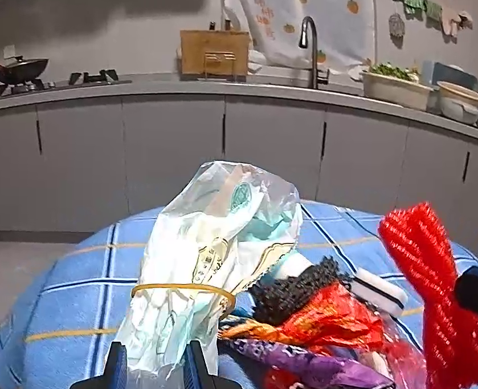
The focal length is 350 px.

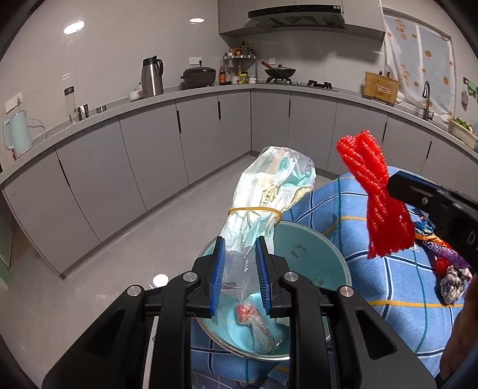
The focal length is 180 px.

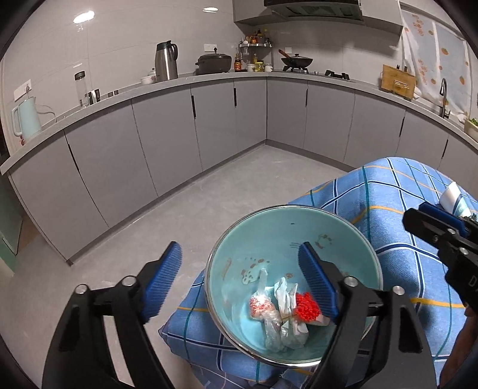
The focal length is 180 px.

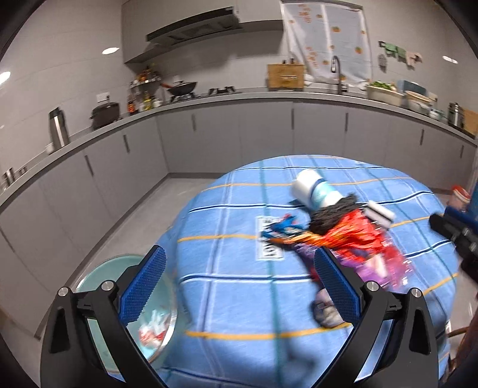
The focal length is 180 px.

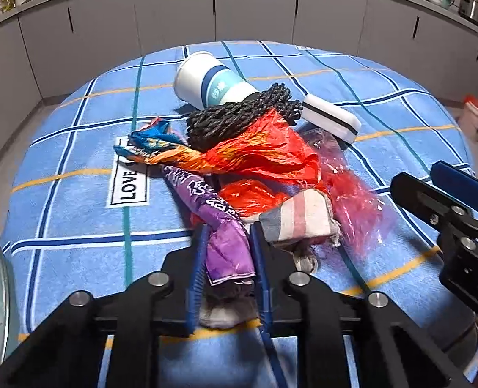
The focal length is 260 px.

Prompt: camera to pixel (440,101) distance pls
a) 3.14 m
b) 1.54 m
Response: b)

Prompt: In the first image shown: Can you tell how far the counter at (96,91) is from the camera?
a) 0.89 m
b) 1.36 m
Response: b)

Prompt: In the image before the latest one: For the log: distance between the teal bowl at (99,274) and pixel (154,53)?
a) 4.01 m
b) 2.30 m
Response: b)

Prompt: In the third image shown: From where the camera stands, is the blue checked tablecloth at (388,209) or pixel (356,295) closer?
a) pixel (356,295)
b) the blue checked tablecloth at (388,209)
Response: a)

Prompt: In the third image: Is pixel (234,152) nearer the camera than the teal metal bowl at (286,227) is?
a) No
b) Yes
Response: a)

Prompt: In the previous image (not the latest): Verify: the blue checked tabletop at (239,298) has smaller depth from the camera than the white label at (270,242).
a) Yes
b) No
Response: a)

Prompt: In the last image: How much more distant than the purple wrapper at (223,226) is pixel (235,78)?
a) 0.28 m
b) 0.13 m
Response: b)

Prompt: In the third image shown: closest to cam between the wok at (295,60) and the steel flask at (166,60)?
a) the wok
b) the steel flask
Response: b)

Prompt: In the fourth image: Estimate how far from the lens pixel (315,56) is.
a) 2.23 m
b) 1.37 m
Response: b)

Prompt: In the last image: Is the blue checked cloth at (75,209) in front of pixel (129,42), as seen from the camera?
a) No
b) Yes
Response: b)

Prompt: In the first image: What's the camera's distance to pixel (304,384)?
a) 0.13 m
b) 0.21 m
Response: b)

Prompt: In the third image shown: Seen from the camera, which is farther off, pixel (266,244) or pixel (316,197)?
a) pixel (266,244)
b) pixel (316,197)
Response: b)

